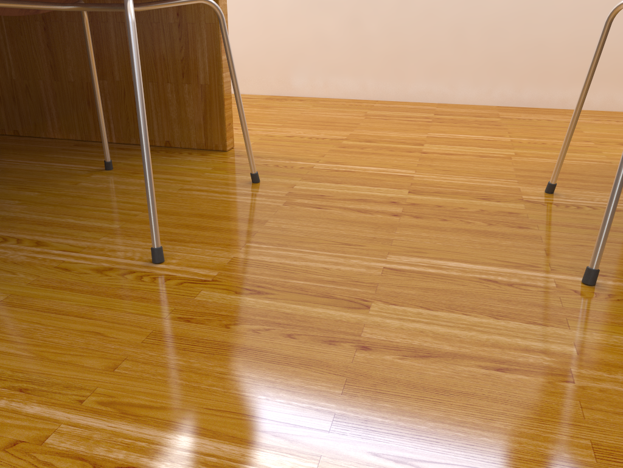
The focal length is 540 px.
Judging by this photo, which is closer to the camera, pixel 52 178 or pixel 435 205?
pixel 435 205

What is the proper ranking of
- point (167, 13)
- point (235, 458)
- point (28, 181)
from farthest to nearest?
point (167, 13) → point (28, 181) → point (235, 458)

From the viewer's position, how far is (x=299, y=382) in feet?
1.78

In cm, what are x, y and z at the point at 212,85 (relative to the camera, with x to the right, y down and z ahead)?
(-25, -37, 135)

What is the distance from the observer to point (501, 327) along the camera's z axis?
639 mm

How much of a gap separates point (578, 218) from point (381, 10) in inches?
54.7

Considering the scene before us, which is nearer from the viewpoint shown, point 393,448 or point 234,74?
point 393,448

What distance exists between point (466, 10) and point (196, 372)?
186 cm

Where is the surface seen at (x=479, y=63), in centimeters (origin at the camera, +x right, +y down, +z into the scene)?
(64, -65, 204)

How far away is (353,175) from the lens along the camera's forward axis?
3.99ft

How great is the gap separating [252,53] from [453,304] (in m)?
1.83

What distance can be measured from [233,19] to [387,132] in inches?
39.1

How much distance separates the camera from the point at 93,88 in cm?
114

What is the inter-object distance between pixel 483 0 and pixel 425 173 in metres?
1.08

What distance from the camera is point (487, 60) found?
2033 millimetres

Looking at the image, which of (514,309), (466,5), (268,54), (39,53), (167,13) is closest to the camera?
(514,309)

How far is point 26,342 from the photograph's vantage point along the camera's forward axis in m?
0.61

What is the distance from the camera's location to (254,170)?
114 centimetres

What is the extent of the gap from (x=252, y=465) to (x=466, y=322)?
32 centimetres

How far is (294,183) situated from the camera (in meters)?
1.16

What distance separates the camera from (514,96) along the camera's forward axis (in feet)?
6.75

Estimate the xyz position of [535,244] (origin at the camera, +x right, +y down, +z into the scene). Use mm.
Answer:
(358, 17, 864)
